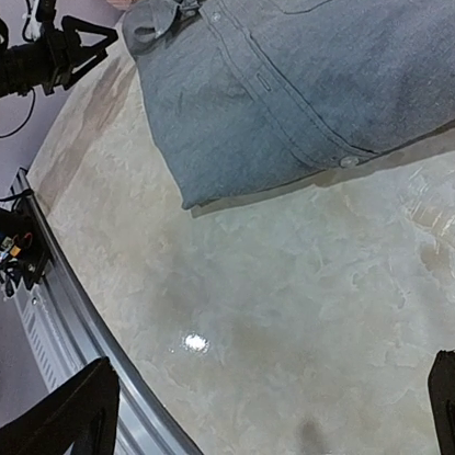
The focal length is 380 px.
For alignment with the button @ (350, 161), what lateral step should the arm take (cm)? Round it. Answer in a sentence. Relative to the jaws, the side-to-side position of the button @ (350, 161) is 5 centimetres right.
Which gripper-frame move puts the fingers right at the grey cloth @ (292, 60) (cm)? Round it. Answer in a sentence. The three-part move needed to put the fingertips on the grey cloth @ (292, 60) is 1 centimetre right, 7 centimetres up and 19 centimetres forward.
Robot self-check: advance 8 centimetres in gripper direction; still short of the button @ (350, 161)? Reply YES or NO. YES
